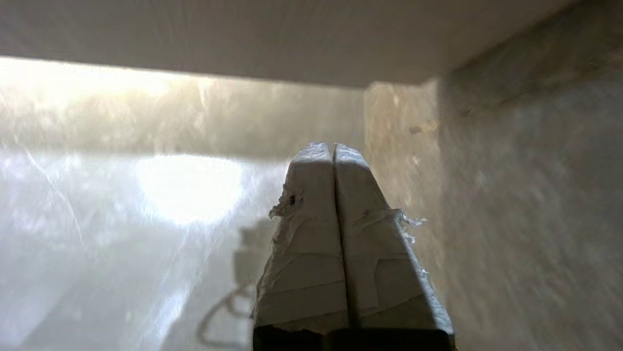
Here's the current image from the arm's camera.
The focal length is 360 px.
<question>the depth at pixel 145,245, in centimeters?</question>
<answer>Close to 50.2 centimeters.</answer>
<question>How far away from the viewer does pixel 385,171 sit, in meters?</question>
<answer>It's roughly 0.520 meters from the lens.</answer>
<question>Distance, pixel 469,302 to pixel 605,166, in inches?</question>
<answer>About 6.6 inches, straight-line.</answer>
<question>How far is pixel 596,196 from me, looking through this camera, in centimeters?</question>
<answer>Maybe 21.9 centimeters.</answer>
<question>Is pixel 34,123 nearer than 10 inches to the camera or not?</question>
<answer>No.</answer>
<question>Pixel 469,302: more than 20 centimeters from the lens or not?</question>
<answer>Yes.</answer>
